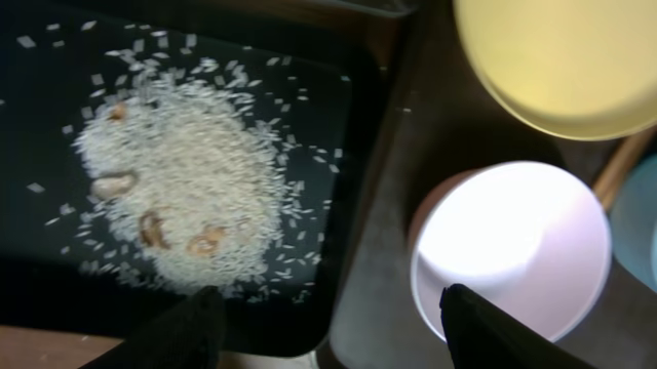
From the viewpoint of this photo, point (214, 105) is 0.20 metres away.
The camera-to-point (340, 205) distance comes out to 0.22 metres.
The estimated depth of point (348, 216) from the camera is 0.21 metres.
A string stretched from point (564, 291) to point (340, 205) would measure 0.15 metres.
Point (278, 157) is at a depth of 0.21 metres.
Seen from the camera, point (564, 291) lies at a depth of 0.21 metres.
